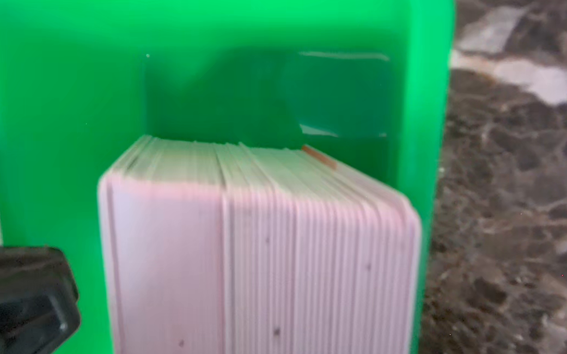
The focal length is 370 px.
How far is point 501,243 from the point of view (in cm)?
8.7

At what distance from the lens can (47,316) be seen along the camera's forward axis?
3.05 inches

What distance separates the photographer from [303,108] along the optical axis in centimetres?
9.8

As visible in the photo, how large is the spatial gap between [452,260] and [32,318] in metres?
0.096

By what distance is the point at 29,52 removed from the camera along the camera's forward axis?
0.084m

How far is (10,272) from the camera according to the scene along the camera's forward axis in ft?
0.249

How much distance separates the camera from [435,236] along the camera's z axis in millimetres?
93

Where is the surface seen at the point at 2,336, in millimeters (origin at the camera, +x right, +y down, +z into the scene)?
(-54, 29, 74)

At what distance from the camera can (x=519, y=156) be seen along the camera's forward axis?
0.082 m

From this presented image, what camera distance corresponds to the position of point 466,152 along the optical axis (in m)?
0.086

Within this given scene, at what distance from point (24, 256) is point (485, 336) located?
0.110 metres

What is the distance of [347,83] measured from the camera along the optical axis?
0.093m

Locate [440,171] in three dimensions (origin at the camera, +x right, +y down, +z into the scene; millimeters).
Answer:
(39, -1, 89)

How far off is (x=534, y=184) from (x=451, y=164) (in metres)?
0.018

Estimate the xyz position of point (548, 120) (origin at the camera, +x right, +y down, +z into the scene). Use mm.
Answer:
(59, -12, 79)
